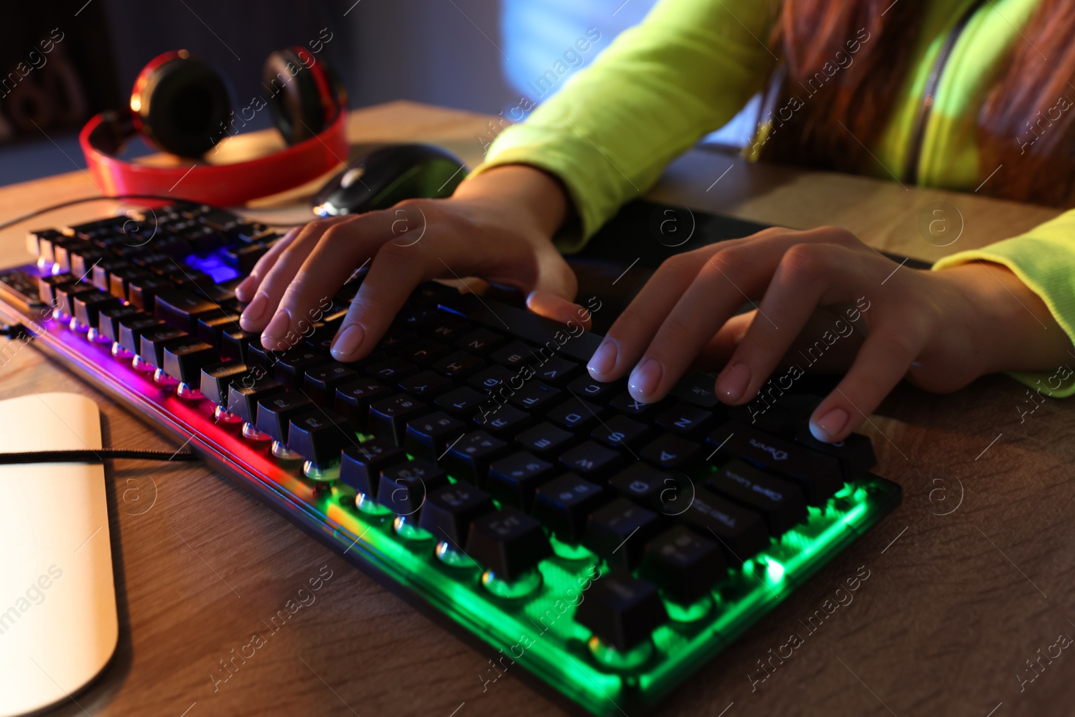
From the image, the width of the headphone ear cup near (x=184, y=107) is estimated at 7.2 cm.
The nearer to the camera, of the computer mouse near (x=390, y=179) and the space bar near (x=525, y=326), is the space bar.
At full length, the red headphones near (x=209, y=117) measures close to 19.2 cm.
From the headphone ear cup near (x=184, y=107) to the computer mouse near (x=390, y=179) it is 22.4 cm.
